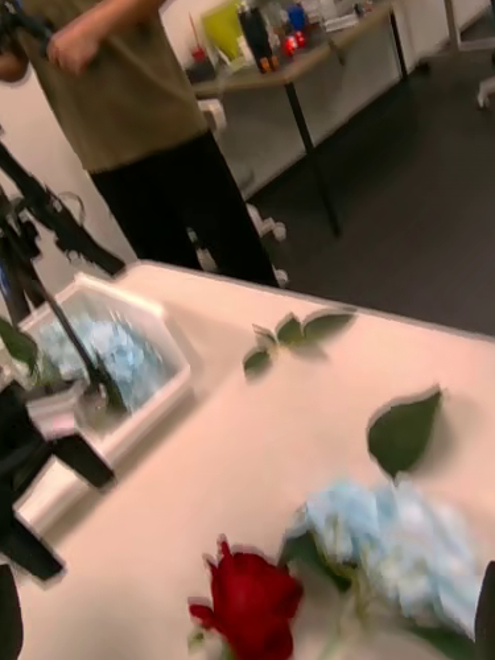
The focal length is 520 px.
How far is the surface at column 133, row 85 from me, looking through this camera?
I'd say 49.0 in.

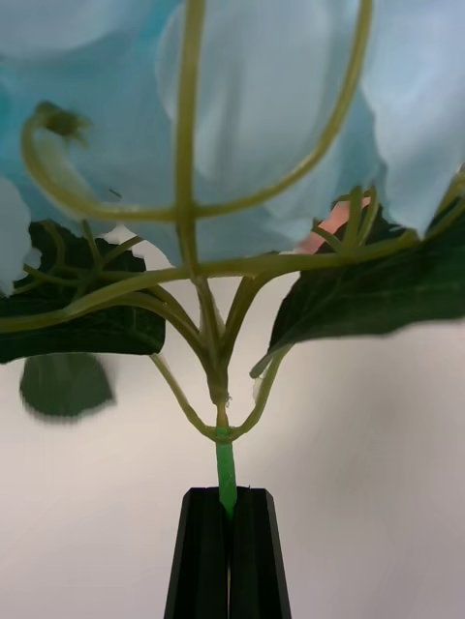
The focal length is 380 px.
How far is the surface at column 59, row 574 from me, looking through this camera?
I'd say 12.5 in.

